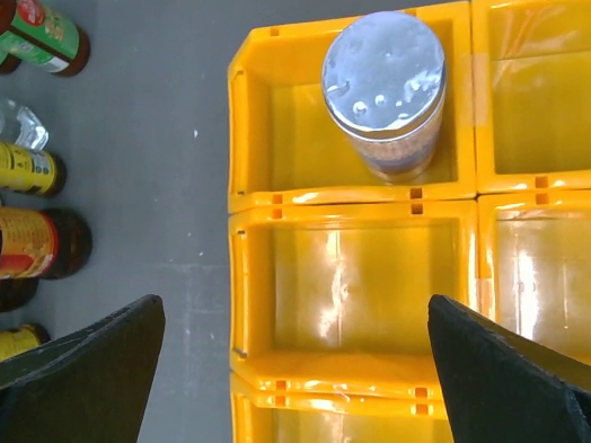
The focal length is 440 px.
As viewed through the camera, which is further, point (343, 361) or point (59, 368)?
point (343, 361)

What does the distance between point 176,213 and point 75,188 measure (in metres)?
0.11

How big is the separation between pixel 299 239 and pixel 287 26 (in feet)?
0.52

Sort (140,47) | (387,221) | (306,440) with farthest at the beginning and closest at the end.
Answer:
(140,47), (306,440), (387,221)

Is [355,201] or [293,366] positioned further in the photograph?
[293,366]

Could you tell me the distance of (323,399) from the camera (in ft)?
0.89

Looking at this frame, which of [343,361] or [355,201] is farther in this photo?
[343,361]

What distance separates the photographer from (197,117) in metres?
0.40

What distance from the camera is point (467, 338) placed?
112mm

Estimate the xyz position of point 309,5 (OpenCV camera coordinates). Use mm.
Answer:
(12, -181, 378)

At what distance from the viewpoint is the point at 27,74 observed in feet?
1.49

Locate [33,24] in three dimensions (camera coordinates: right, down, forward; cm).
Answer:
(-21.5, -16.2, 37.3)

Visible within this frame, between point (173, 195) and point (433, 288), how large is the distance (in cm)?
23.7

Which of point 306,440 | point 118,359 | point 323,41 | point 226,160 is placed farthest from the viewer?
point 226,160

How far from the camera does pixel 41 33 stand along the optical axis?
15.03 inches

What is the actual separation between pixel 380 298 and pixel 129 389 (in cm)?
25.2

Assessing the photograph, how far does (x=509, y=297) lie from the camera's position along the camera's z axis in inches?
12.46

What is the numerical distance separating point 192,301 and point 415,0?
0.31m

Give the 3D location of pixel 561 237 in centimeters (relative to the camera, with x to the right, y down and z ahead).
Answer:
(19.1, 1.1, 31.0)

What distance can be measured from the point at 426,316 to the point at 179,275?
21.3 cm

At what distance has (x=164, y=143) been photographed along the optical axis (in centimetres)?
40.6

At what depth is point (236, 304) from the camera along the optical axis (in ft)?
1.09

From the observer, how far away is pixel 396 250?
34.1 cm
